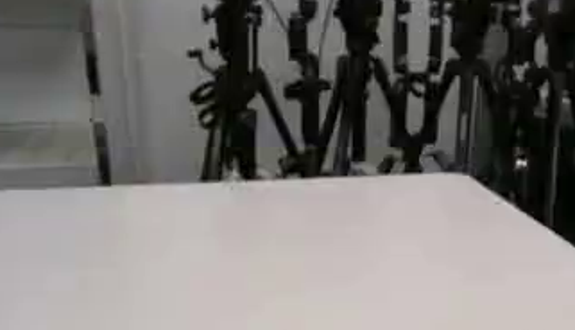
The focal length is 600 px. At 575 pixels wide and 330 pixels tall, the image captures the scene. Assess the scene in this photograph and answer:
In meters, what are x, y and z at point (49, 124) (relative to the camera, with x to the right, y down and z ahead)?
(-0.512, -0.082, 1.430)

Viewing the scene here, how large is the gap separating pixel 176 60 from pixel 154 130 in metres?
0.19

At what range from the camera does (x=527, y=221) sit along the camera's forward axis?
0.59 metres

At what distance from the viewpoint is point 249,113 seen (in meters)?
1.18

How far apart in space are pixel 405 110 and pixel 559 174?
16.26 inches

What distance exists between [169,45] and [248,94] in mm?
572

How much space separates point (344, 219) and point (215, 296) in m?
0.20

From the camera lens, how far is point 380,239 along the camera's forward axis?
1.803 feet

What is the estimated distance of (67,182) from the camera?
111.1cm

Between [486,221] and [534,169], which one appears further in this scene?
[534,169]

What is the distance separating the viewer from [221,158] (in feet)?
4.06

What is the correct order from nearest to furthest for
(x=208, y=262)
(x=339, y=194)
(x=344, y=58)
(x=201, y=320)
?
(x=201, y=320)
(x=208, y=262)
(x=339, y=194)
(x=344, y=58)

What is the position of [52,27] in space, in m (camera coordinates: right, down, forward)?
(-0.497, -0.290, 1.434)

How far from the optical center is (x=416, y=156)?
1.43 metres

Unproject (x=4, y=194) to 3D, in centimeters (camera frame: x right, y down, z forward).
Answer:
(-31.0, 3.6, 72.6)

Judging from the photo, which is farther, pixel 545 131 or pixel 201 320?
pixel 545 131

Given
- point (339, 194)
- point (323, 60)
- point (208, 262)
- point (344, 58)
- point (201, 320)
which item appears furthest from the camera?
point (323, 60)

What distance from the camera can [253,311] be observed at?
42.1 cm

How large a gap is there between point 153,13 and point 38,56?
1.040 ft

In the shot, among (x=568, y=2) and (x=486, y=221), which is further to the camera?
(x=568, y=2)

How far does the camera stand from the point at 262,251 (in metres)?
0.53

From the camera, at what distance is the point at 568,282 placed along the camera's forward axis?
0.44 metres

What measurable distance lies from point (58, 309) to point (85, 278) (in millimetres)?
49
